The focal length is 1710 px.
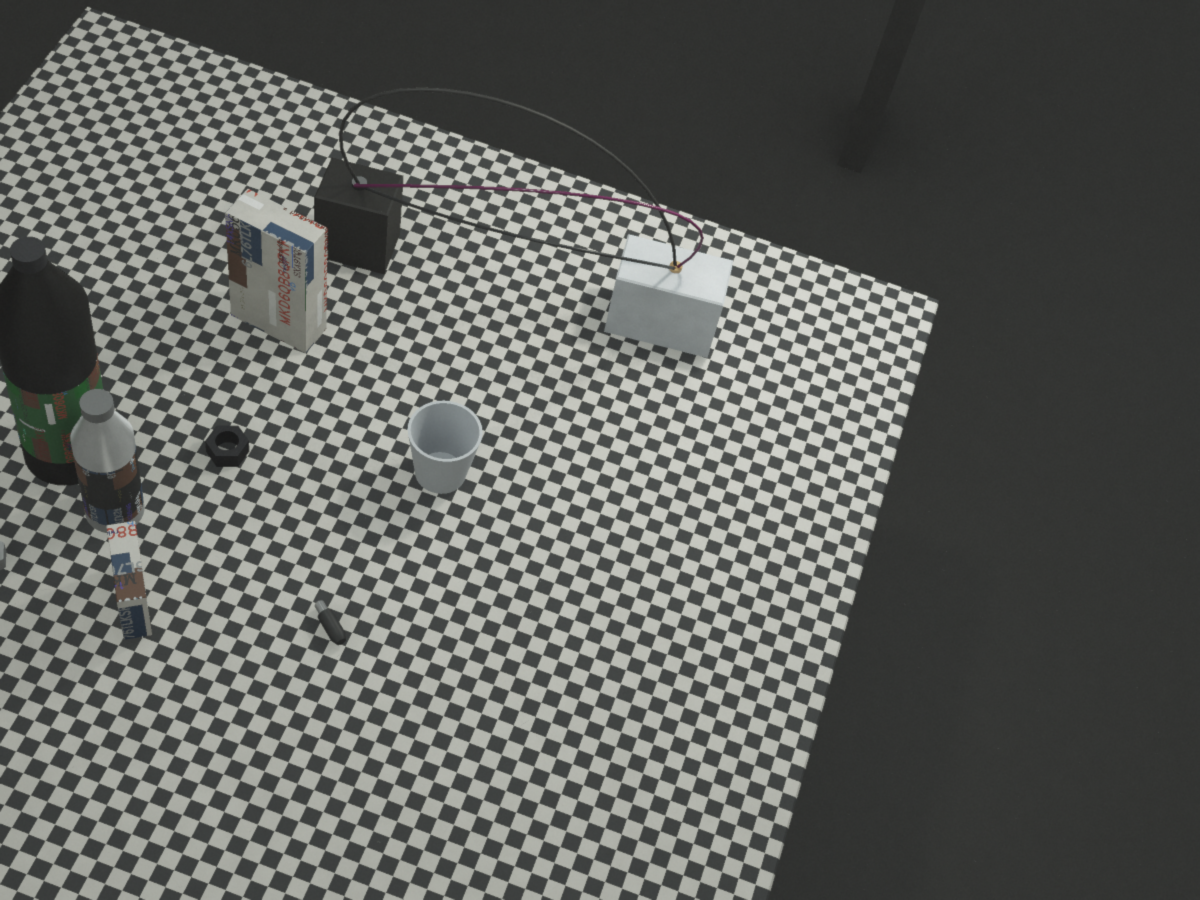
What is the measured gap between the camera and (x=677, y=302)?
1.877m

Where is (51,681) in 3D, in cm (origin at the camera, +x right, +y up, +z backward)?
(-51.7, -21.8, -160.8)

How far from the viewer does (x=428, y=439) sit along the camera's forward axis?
179.3 centimetres

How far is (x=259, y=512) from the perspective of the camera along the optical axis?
1.745 meters

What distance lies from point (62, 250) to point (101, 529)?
0.377 metres

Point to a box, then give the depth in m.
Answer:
[129,580], 1.597 m

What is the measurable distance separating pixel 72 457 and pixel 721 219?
1484 mm

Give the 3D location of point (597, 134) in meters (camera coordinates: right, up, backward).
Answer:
(-0.004, 0.555, -2.999)

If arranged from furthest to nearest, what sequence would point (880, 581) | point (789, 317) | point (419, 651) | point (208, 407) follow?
point (880, 581), point (789, 317), point (208, 407), point (419, 651)

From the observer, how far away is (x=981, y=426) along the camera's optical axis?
8.989ft

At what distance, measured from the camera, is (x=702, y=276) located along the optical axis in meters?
1.884

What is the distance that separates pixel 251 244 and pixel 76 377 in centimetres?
25.4

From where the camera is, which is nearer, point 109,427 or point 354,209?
point 109,427

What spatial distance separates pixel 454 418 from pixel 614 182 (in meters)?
1.250

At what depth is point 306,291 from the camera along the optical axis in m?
1.784

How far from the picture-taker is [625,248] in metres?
1.893

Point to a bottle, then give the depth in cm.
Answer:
(46, 358), 156.3 cm

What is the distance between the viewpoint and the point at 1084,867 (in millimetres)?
2321
